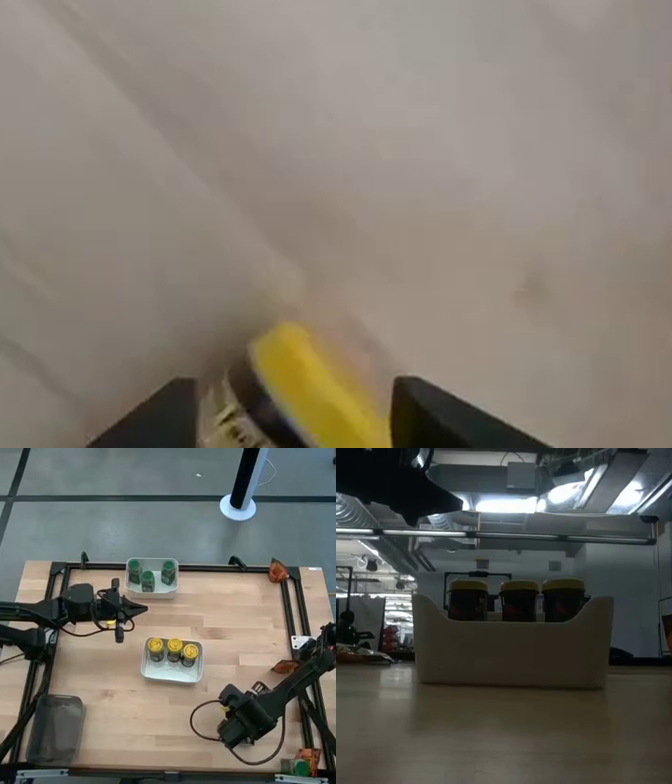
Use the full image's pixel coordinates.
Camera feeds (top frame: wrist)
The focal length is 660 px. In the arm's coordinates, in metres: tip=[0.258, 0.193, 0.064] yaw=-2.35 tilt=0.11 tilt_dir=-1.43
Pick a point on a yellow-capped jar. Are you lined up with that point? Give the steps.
Yellow-capped jar: pixel (287, 436)
Spot straight below the gripper: (279, 330)
Offset right in the image: about 0.000 m
Offset up in the image: about -0.018 m
Image right, in the arm's axes = (cos(yaw), sin(yaw)) = (cos(-2.35), sin(-2.35)) = (-0.703, -0.711)
Image up, in the arm's axes = (-sin(yaw), cos(yaw)) = (0.711, -0.703)
Move = offset right * image right + offset up * image up = 0.000 * (-0.703, -0.711) + (-0.018) * (0.711, -0.703) = (-0.013, 0.013) m
Goal = tip + move = (0.258, 0.193) + (-0.013, 0.013) = (0.245, 0.206) m
Length of the move = sqrt((-0.013)^2 + 0.013^2) = 0.018 m
Lined up (within 0.02 m)? 0.018 < 0.02, so yes
